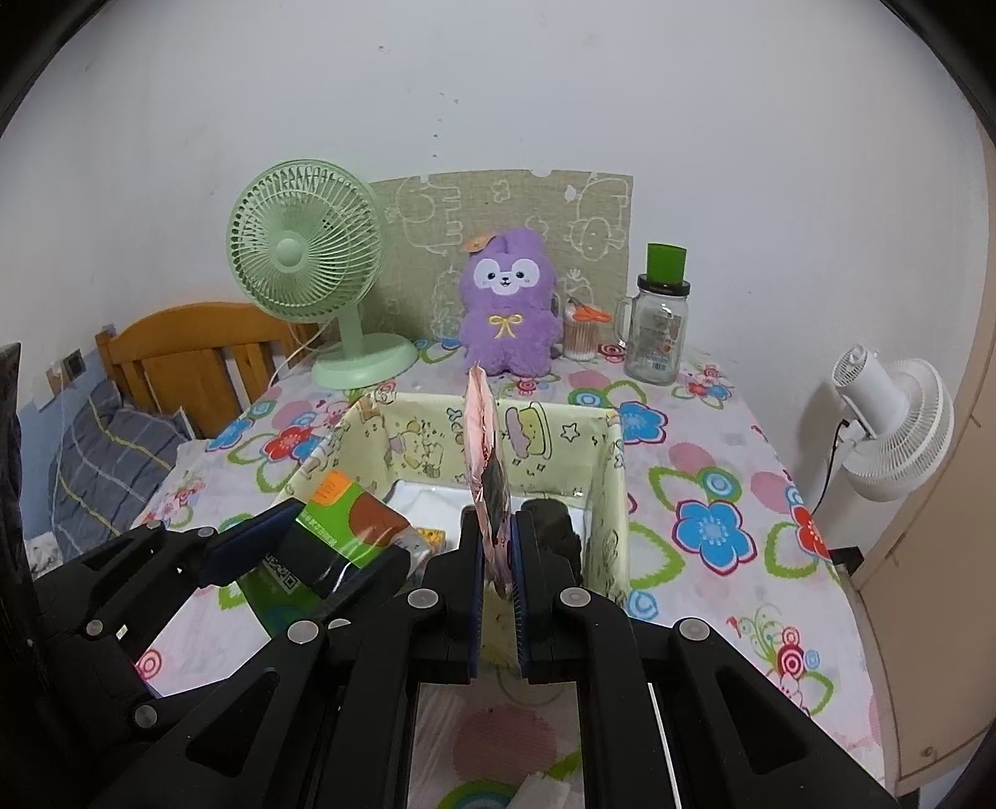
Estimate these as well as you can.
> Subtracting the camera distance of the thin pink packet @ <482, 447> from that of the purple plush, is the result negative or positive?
Positive.
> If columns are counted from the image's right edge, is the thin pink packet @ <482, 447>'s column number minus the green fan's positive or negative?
Negative.
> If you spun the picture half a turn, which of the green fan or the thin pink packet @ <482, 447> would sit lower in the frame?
The green fan.
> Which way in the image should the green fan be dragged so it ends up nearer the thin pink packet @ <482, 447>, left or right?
Right.
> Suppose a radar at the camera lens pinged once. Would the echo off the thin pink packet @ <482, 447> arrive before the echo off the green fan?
Yes.
